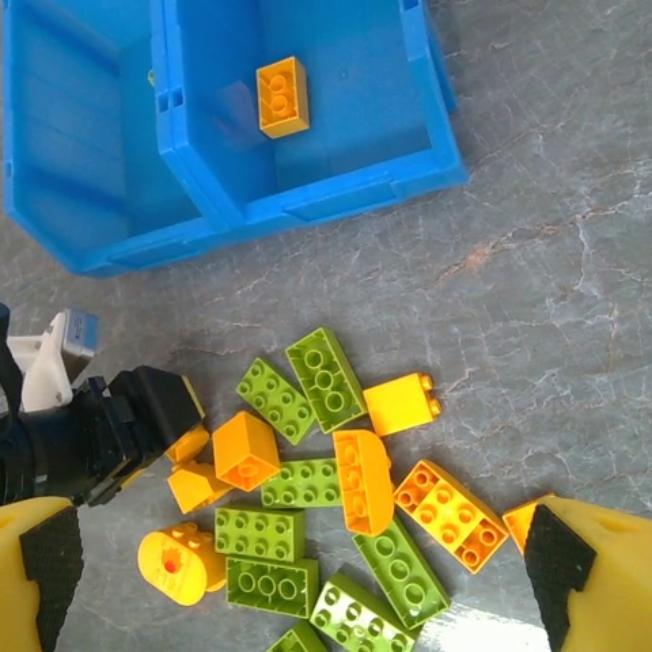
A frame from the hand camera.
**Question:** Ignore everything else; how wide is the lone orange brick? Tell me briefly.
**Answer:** It's about 35 mm across.

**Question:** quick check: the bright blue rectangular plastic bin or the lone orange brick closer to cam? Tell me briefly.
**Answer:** The bright blue rectangular plastic bin is in front.

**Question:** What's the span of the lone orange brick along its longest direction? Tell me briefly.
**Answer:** Best guess, 54 mm.

